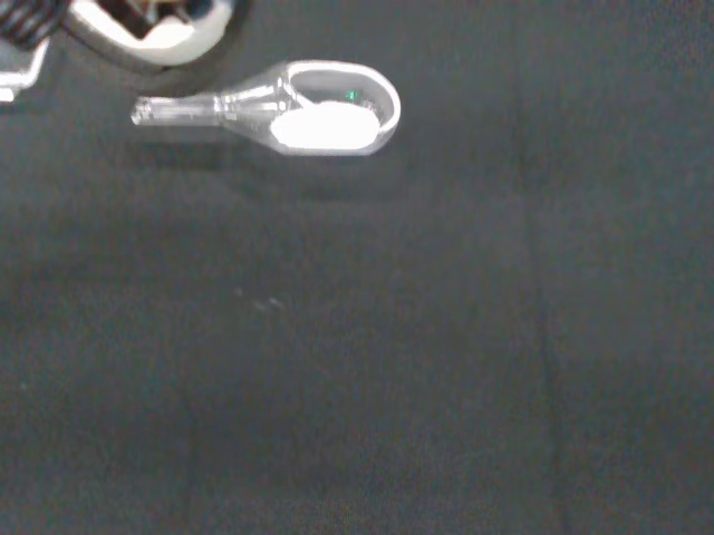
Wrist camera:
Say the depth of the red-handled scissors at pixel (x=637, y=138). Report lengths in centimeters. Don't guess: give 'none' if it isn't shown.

none

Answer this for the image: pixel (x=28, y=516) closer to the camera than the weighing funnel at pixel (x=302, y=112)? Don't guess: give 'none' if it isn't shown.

Yes.

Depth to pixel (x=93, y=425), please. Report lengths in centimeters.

Around 23.0 centimetres.

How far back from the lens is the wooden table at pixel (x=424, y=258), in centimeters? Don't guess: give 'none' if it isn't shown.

none

